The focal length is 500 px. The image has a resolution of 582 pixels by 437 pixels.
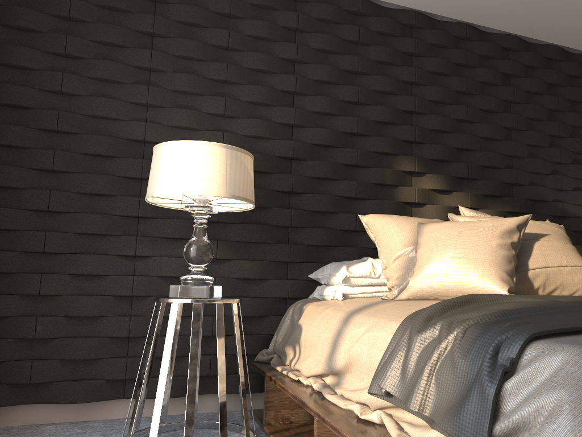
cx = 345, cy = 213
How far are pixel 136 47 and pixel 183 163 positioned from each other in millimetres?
1059

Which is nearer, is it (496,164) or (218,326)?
(218,326)

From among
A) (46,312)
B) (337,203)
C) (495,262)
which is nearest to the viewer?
(495,262)

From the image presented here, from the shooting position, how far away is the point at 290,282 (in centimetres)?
278

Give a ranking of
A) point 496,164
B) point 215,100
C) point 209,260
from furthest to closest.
point 496,164, point 215,100, point 209,260

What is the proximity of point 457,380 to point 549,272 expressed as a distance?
115 centimetres

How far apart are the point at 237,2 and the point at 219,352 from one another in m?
1.99

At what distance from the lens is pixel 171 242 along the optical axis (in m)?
2.61

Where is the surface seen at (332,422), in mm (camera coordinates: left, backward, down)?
(42, -1498, 625)

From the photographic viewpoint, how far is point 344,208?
2990 millimetres

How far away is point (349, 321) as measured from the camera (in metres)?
1.92

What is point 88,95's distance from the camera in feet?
8.36

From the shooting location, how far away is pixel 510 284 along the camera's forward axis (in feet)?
6.30

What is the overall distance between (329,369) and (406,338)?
59 centimetres

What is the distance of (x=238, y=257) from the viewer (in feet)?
8.91

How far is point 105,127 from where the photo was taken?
257 centimetres

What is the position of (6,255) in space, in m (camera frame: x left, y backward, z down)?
(1.57, -2.31, 0.19)

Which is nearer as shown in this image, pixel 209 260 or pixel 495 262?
pixel 495 262

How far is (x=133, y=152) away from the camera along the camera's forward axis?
260 centimetres

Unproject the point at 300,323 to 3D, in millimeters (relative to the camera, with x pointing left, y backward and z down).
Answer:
(217, -2373, 521)

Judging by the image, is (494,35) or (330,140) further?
(494,35)

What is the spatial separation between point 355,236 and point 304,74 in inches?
40.1

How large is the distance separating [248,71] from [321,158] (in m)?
0.65
